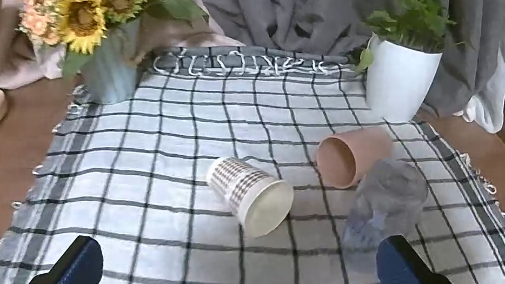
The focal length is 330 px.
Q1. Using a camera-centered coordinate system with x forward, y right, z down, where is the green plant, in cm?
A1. (54.1, 29.8, -11.1)

